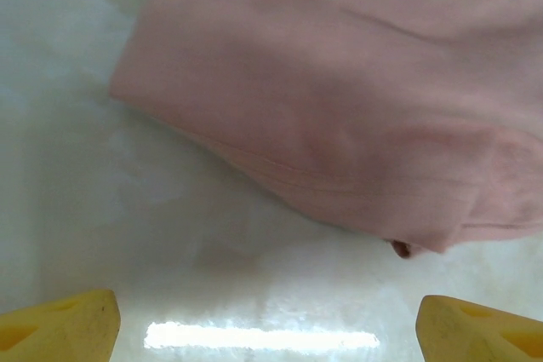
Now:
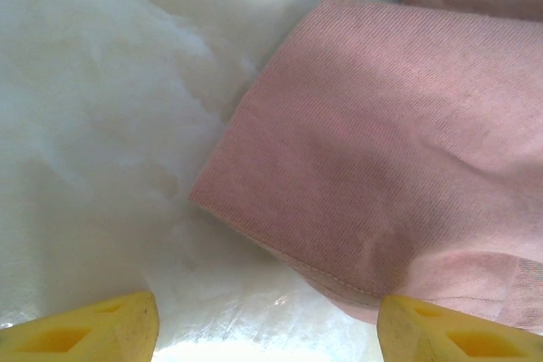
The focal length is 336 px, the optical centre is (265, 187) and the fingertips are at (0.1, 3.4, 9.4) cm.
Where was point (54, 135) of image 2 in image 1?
out of view
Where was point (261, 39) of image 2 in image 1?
out of view
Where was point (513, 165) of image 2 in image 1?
[466, 30]
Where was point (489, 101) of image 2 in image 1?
out of view
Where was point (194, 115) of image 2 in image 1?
[114, 23]
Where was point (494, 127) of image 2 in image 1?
out of view
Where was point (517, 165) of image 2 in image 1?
[471, 30]
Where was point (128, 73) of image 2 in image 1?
out of view
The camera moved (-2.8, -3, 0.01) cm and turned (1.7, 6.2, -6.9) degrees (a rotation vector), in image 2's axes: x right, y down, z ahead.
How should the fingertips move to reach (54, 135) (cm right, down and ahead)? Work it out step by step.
In image 1: out of view, so can't triangulate
Estimated depth ~ 8.1 cm
Right of the camera = (x - centre x) * depth / focal length = (54 - 265) * 8.1 / 336 = -5.1 cm
Down from the camera = (y - centre y) * depth / focal length = (135 - 187) * 8.1 / 336 = -1.3 cm
Offset = (right, down, depth) - fingertips = (-5.1, -1.3, 8.1) - (0.1, 3.4, 9.4) = (-5.2, -4.7, -1.3) cm
Would closing now pinch that exact spot? no
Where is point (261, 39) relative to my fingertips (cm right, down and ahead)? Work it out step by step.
In image 1: out of view, so can't triangulate
Estimated depth ~ 9.4 cm
Right of the camera = (x - centre x) * depth / focal length = (261 - 265) * 9.4 / 336 = -0.1 cm
Down from the camera = (y - centre y) * depth / focal length = (39 - 187) * 9.4 / 336 = -4.1 cm
Offset = (right, down, depth) - fingertips = (-0.1, -4.1, 9.4) - (0.1, 3.4, 9.4) = (-0.2, -7.5, 0.0) cm
Would closing now pinch that exact spot? no
